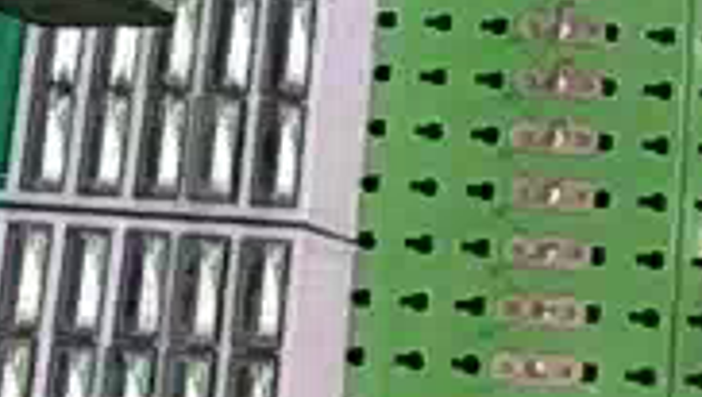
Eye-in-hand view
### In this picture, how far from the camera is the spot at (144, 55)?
63.6 centimetres

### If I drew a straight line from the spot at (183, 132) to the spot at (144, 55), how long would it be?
6.4 centimetres

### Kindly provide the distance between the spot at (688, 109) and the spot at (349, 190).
30.1 centimetres

